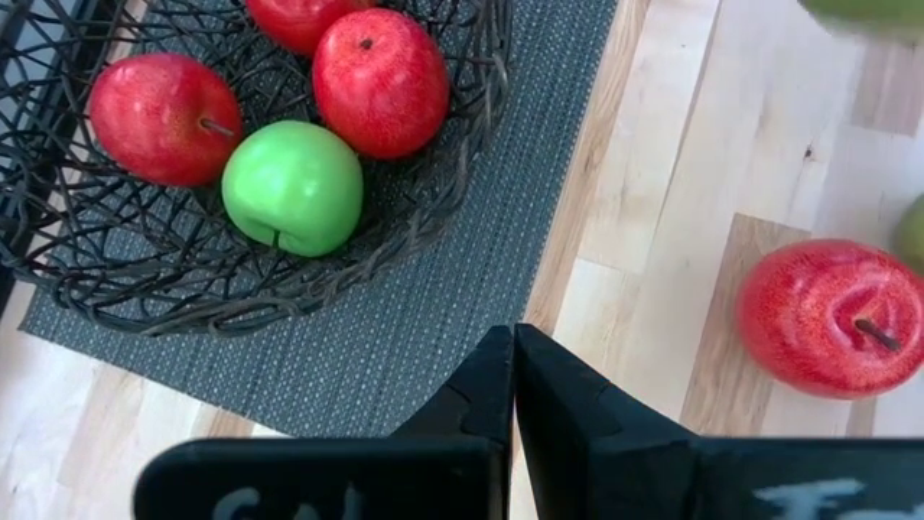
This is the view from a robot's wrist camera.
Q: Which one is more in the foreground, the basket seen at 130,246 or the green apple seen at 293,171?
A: The green apple.
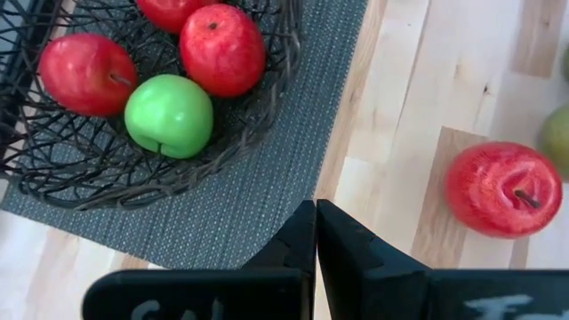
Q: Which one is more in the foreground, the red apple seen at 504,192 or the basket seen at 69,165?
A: The red apple.
